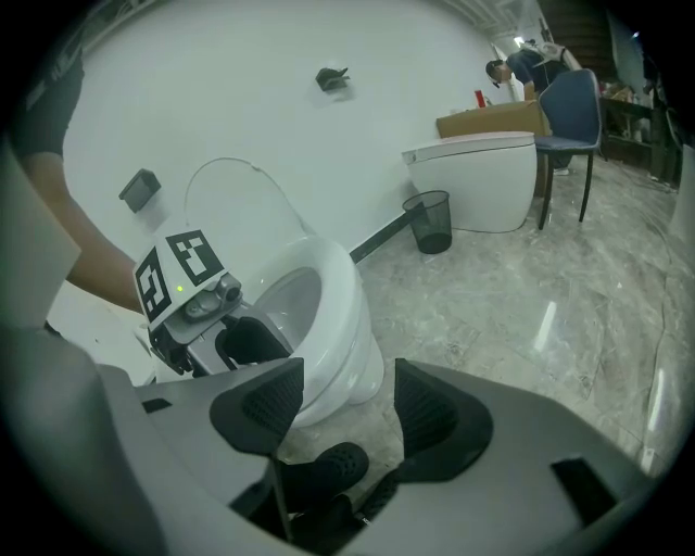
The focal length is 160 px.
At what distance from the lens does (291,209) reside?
50.1cm

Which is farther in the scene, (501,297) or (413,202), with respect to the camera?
(413,202)

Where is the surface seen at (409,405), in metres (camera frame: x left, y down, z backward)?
(-0.034, 0.070, -0.074)

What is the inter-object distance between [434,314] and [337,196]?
2.522 ft

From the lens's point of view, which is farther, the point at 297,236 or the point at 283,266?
the point at 297,236

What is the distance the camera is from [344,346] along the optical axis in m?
0.166

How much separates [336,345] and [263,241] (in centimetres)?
46.6

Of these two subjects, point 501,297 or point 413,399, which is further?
point 501,297

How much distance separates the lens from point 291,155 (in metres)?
0.682

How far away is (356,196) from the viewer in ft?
2.988

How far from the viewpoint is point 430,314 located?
571 millimetres

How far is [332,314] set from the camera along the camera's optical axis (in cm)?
19.3

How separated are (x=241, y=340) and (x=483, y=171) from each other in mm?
963

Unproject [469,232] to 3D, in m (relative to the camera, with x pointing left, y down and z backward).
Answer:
(-0.679, -0.253, -0.778)

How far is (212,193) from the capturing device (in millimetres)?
406

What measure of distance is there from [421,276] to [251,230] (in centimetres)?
71.7

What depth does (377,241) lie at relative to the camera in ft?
3.555
